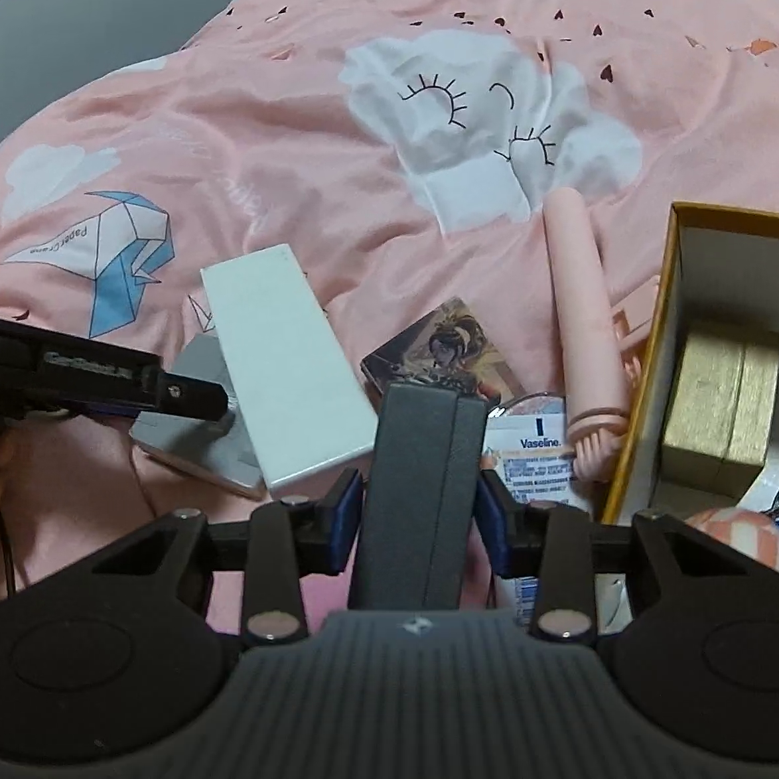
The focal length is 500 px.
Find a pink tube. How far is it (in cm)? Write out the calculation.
Position in the image: (580, 320)
Edges: (560, 337), (615, 331)
Size in the image = √((615 - 560)² + (337 - 331)²) = 55 px
Real size ≈ 2.6 cm
Depth = focal length × real size / size in the image = 500 × 2.6 / 55 = 23.6 cm
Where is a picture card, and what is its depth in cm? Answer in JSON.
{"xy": [442, 355], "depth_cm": 23.0}
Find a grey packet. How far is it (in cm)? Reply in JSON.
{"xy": [198, 440], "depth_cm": 22.2}
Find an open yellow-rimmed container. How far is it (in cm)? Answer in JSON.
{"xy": [647, 381], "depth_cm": 14.1}
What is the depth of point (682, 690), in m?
0.04
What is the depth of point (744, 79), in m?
0.24
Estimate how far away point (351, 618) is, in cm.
5.7
